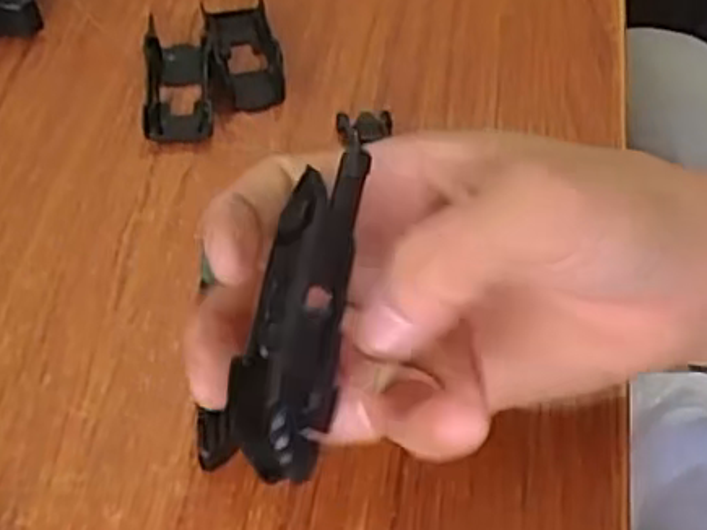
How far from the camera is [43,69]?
35.7 cm

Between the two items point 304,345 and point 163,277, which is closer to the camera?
point 304,345

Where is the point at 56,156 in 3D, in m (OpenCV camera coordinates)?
(-0.103, -0.037, 0.331)

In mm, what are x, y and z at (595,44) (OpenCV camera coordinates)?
(99, -90, 381)

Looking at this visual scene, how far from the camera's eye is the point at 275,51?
0.347 metres

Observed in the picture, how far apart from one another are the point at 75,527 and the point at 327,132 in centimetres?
16.0

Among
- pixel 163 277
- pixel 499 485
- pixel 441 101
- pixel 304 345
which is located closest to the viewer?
pixel 304 345

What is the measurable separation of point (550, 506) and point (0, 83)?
245 millimetres

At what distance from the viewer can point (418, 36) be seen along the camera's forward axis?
373mm

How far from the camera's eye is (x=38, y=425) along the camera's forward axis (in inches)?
10.60

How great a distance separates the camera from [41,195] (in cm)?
31.9

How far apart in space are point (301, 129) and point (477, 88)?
7.0 centimetres

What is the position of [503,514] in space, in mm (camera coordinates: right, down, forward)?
(42, 69, 261)

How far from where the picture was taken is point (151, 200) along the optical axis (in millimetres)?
319

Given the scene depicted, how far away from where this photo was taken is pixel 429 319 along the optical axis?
19.8 centimetres

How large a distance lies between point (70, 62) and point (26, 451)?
0.529ft

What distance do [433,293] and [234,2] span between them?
225mm

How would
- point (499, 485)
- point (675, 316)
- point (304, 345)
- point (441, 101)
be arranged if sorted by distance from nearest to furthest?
point (304, 345)
point (675, 316)
point (499, 485)
point (441, 101)

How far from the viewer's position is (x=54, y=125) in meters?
0.340

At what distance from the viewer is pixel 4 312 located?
0.291m

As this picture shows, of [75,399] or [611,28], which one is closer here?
[75,399]

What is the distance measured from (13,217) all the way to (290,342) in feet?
0.522

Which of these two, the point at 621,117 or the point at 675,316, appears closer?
the point at 675,316
